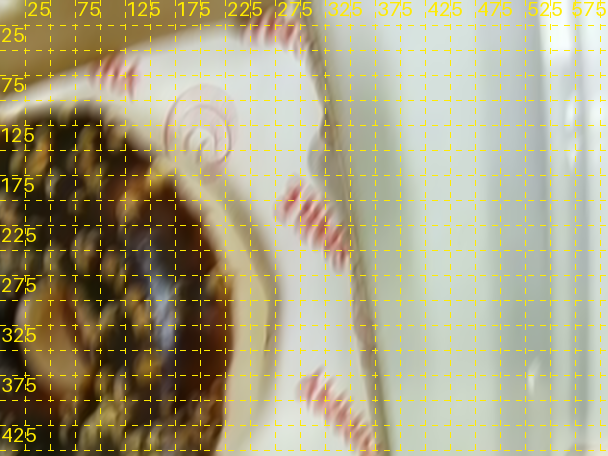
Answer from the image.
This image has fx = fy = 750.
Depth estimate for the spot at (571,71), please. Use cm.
16.2 centimeters
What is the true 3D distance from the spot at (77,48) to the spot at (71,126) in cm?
2.2 centimeters
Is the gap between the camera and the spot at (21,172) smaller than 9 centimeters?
nope
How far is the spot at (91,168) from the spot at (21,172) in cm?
1.9 centimeters
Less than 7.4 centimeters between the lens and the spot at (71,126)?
nope
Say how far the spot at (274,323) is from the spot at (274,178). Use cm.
3.3 centimeters
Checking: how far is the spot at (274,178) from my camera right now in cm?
16.7 centimeters
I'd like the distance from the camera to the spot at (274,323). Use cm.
16.9 centimeters
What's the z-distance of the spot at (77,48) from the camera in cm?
17.4 centimeters
